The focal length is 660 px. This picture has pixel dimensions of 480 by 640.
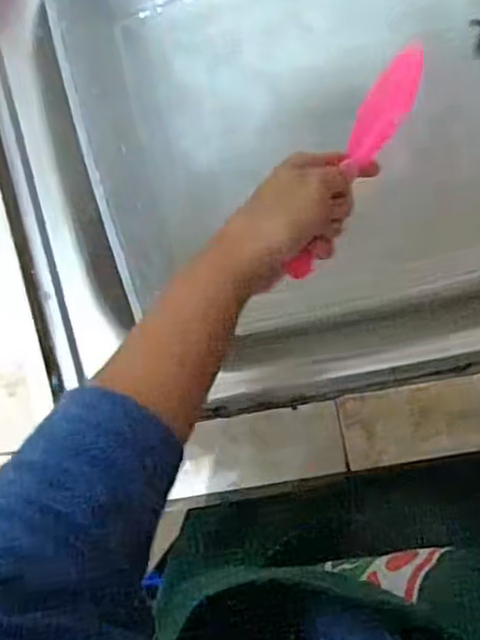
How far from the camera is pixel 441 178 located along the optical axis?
53.4 centimetres

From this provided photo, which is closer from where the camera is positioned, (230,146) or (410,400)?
(410,400)

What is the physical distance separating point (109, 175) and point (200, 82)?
5.33 inches

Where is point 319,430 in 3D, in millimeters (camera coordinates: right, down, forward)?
(59, 81, 484)

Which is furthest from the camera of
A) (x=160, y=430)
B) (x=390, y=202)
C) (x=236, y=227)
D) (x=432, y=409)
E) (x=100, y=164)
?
(x=390, y=202)

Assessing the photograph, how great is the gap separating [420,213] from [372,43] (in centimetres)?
15.6

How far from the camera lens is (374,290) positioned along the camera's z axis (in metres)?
0.558

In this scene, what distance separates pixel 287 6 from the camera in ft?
1.824

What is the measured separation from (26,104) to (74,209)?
0.084 meters

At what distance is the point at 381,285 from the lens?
556 millimetres

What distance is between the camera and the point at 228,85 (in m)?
0.584

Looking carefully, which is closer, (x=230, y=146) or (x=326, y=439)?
(x=326, y=439)

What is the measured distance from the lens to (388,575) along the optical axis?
35.7cm

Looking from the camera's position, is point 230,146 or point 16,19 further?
point 230,146

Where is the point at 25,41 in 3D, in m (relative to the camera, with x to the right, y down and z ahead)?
(-0.156, -0.207, 0.511)

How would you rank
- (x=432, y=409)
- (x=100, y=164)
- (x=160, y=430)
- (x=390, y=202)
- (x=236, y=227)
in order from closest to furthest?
(x=160, y=430) → (x=236, y=227) → (x=432, y=409) → (x=100, y=164) → (x=390, y=202)

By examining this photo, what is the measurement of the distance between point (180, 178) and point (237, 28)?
0.136 metres

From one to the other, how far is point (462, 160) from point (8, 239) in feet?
1.168

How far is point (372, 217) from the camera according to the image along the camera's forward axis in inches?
22.06

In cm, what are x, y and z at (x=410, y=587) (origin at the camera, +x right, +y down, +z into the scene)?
(8.8, 13.7, 33.5)

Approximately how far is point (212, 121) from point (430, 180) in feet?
0.654

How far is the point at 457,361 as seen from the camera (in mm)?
464

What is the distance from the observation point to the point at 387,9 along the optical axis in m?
0.546
